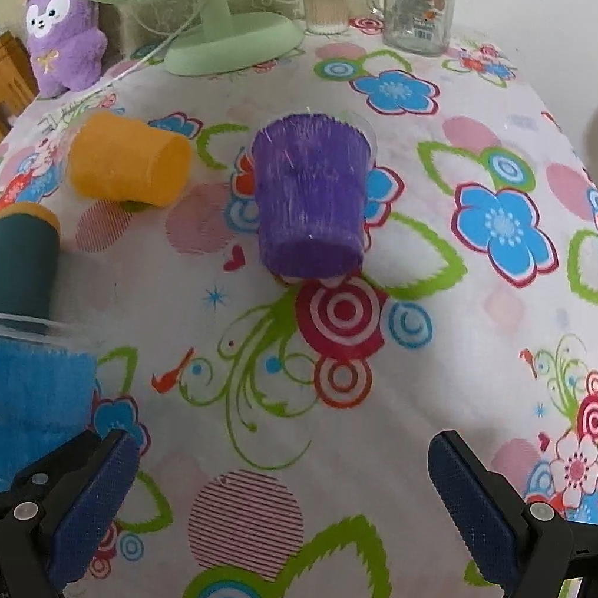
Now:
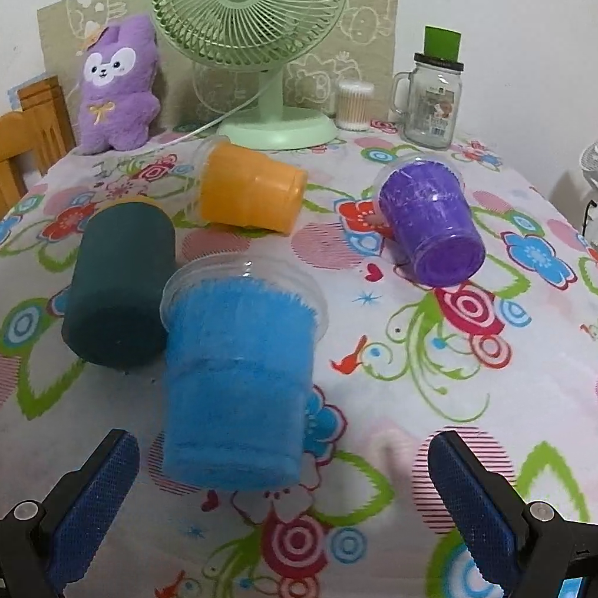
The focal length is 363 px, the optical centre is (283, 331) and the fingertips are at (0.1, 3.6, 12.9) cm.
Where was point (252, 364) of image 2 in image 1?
[22, 421]
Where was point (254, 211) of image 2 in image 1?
[121, 191]
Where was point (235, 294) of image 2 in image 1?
[8, 357]
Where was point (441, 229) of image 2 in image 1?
[281, 225]
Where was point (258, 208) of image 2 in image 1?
[124, 187]
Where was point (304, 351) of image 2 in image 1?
[73, 400]
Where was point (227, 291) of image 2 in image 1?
[2, 352]
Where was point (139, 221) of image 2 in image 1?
[12, 235]
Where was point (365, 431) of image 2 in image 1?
[162, 455]
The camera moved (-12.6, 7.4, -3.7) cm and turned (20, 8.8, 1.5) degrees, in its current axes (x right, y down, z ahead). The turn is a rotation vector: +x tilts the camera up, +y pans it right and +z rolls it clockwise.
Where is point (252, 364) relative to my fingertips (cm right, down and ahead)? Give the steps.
Match in image 1: (22, 421)
Lens distortion: too large to triangulate
Estimated depth ≈ 12.4 cm
Right of the camera = (x − centre x) × depth ÷ focal length = (252 − 283) × 12.4 ÷ 363 = -1.1 cm
Down from the camera = (y − centre y) × depth ÷ focal length = (364 − 331) × 12.4 ÷ 363 = 1.1 cm
Offset = (right, down, depth) − fingertips = (-1.1, 1.1, 12.4) − (0.1, 3.6, 12.9) = (-1.2, -2.5, -0.5) cm
Would the fingertips close on that exact spot? no
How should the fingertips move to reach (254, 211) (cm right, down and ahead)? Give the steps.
Match in image 1: (121, 191)
Lens distortion: too large to triangulate
Estimated depth ≈ 25.8 cm
Right of the camera ≈ -2.1 cm
Down from the camera ≈ -8.9 cm
Offset = (right, down, depth) − fingertips = (-2.1, -8.9, 25.8) − (0.1, 3.6, 12.9) = (-2.2, -12.5, 12.9) cm
Would the fingertips close on that exact spot? no
